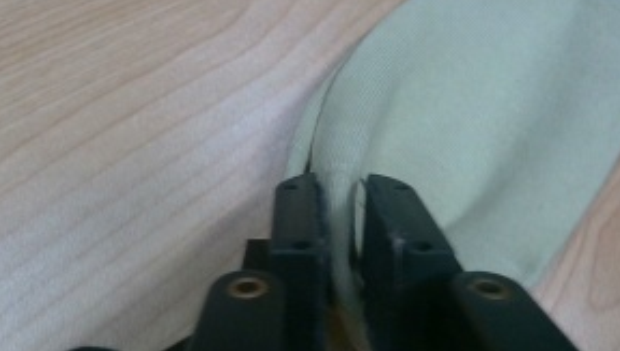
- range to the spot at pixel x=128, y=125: 12cm
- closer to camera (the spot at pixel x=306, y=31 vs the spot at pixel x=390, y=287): the spot at pixel x=390, y=287
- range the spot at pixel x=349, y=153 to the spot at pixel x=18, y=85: 9cm
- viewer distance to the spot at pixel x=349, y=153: 10cm
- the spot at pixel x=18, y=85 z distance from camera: 12cm
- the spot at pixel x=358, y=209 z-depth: 10cm
